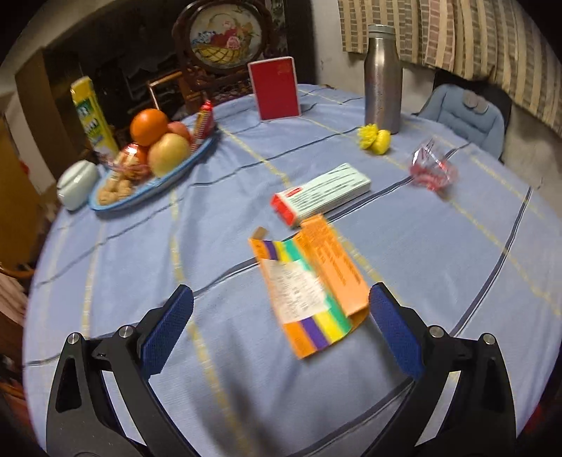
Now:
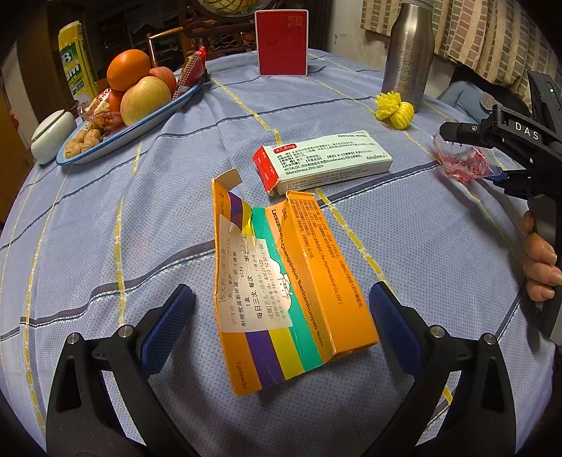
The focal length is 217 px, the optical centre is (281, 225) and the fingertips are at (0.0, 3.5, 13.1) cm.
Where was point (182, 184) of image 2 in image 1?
[220, 222]
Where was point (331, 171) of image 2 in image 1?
[329, 202]
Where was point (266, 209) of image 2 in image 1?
[292, 239]
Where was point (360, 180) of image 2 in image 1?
[351, 202]
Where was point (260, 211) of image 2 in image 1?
[288, 242]
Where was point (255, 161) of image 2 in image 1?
[273, 204]
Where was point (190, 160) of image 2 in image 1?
[221, 203]
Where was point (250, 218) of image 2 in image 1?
[283, 250]
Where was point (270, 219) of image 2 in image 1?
[297, 244]
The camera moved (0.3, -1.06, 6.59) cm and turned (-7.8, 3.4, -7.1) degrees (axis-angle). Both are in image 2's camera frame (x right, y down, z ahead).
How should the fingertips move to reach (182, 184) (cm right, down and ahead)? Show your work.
Match in image 1: (220, 222)
Lens distortion: too large to triangulate
Depth ~ 16.5 cm
Right of the camera ~ -8.2 cm
Down from the camera ~ -3.4 cm
From the fingertips = (right, down, depth) - fingertips = (-8.2, -3.4, 16.5) - (0.0, 3.5, 13.1) = (-8.2, -6.9, 3.4) cm
Between the fingers? no
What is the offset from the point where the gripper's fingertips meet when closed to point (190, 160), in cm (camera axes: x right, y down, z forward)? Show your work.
Match in image 1: (221, 203)
Lens distortion: too large to triangulate
Depth ~ 18.5 cm
Right of the camera ~ -8.6 cm
Down from the camera ~ -6.1 cm
From the fingertips = (right, down, depth) - fingertips = (-8.6, -6.1, 18.5) - (0.0, 3.5, 13.1) = (-8.6, -9.6, 5.4) cm
Between the fingers? no
